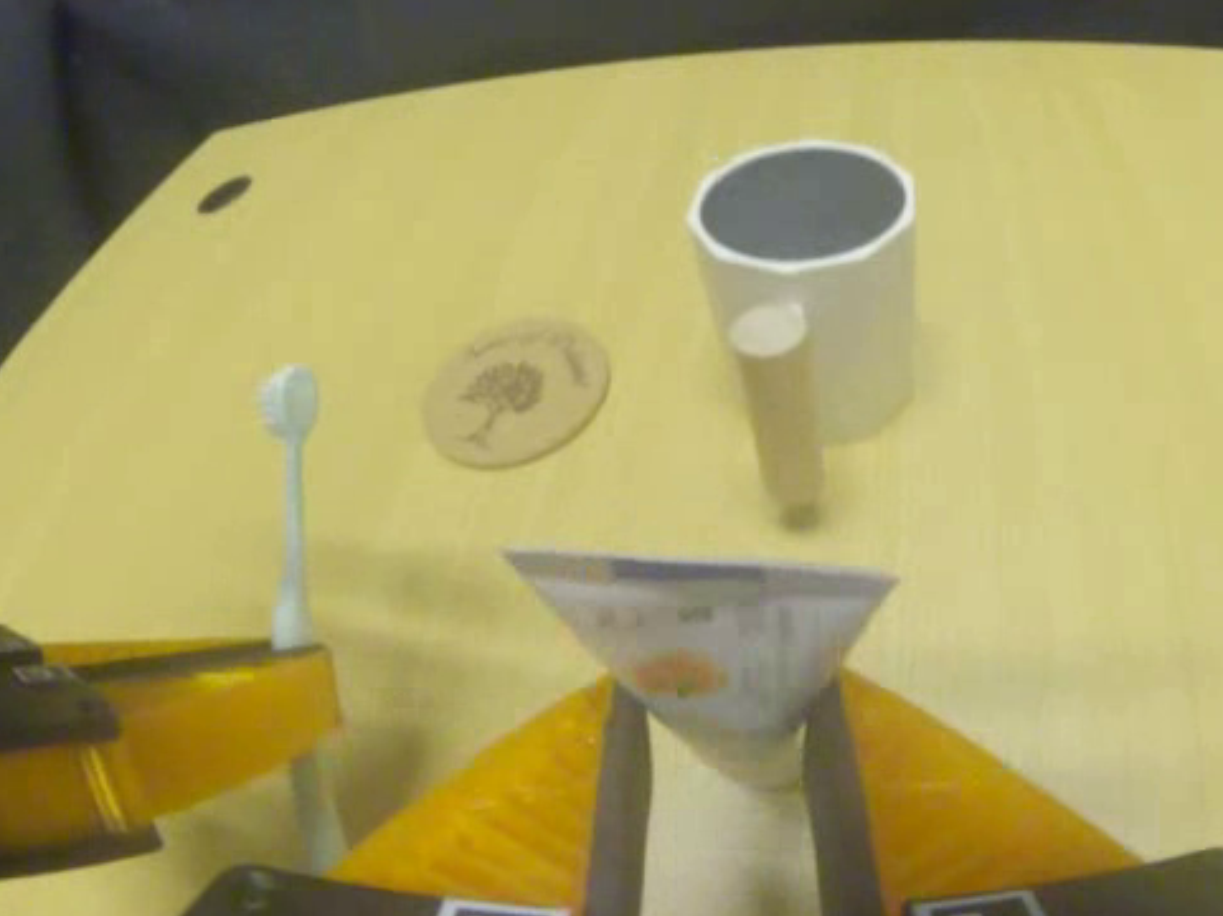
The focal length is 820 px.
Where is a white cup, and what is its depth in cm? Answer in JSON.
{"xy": [803, 219], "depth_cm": 31.8}
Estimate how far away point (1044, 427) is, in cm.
30.5
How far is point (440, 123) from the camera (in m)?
0.642
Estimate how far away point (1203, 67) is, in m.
0.510
